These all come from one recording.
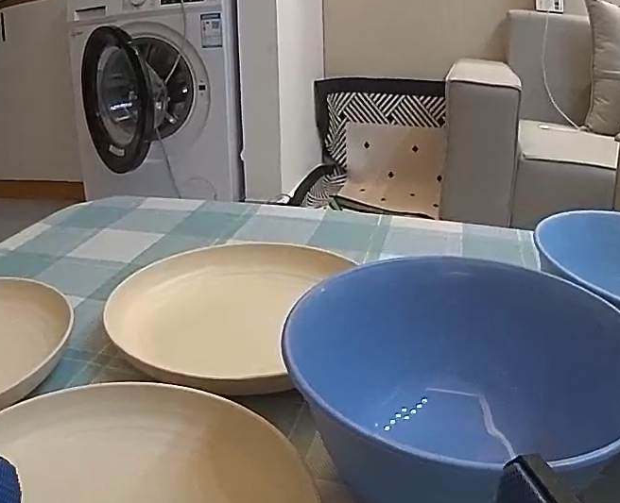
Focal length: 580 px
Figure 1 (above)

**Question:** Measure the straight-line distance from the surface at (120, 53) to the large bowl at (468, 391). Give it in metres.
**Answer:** 1.70 meters

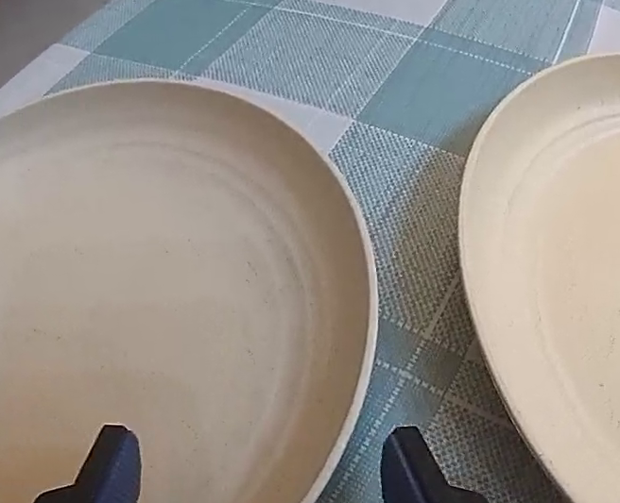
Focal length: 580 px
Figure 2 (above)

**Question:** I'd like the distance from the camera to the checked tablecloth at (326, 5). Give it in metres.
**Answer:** 0.27 meters

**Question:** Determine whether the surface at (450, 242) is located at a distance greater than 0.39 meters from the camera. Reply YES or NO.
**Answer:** NO

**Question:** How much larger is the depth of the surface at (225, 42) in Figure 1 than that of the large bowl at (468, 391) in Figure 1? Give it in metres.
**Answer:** 1.39 meters

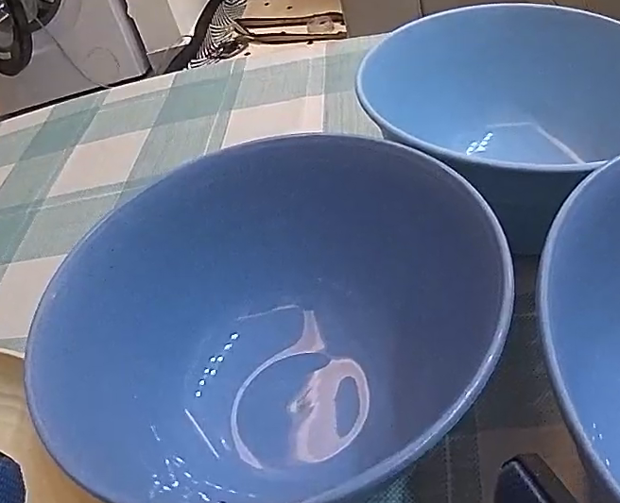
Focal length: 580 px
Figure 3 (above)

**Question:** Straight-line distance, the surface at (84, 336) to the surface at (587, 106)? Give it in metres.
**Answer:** 0.29 meters

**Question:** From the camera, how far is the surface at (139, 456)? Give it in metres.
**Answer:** 0.19 meters

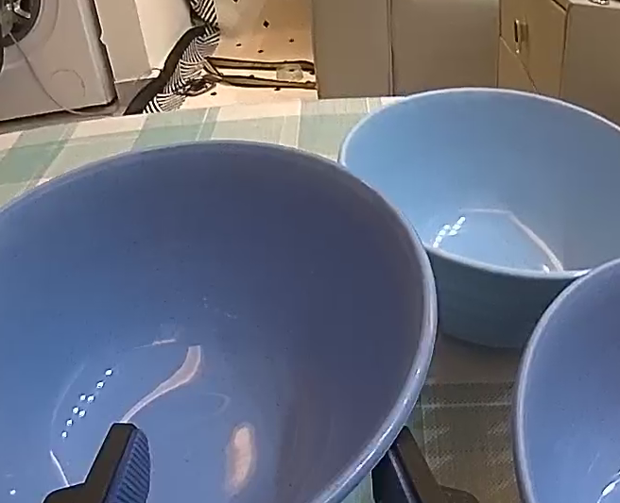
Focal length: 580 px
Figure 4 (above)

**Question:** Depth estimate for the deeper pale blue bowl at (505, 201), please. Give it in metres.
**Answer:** 0.33 meters

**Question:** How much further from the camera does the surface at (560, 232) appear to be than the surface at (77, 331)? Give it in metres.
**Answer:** 0.11 meters

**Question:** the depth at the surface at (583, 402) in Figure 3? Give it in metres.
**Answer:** 0.16 meters

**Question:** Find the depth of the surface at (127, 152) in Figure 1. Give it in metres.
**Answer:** 1.69 meters

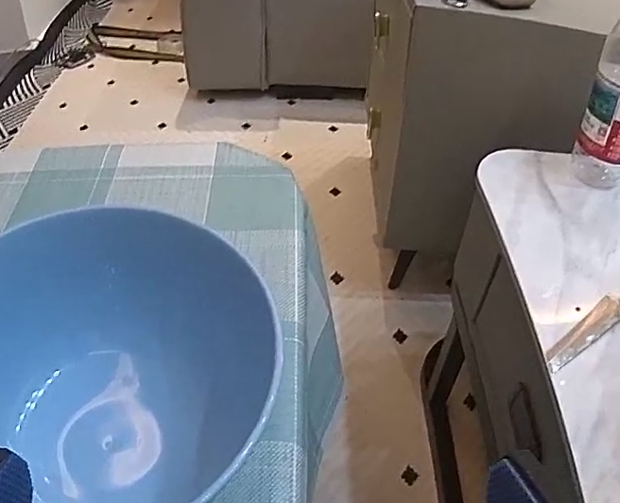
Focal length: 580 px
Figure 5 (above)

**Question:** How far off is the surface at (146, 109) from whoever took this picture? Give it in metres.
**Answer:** 1.35 meters

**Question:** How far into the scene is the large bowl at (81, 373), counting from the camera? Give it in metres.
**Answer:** 0.27 meters

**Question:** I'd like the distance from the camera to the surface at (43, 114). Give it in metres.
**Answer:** 1.34 meters

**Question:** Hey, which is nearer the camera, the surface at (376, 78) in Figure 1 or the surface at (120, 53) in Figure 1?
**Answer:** the surface at (120, 53) in Figure 1

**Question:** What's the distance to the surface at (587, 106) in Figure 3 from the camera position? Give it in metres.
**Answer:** 0.30 meters

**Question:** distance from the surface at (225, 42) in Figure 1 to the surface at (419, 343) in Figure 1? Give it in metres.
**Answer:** 1.58 meters

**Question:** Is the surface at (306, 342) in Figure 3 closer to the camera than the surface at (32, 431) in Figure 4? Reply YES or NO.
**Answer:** NO

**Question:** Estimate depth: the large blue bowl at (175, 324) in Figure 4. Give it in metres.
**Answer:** 0.22 meters

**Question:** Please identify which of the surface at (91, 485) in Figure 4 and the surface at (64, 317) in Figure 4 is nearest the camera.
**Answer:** the surface at (91, 485) in Figure 4

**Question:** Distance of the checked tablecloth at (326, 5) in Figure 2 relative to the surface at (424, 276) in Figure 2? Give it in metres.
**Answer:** 0.16 meters

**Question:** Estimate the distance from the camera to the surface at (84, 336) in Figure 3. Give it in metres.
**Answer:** 0.21 meters

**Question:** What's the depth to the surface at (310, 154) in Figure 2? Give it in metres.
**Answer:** 0.17 meters

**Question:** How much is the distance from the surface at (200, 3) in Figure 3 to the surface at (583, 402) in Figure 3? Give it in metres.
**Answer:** 1.95 meters

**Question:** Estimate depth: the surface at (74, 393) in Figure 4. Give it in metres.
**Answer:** 0.20 meters

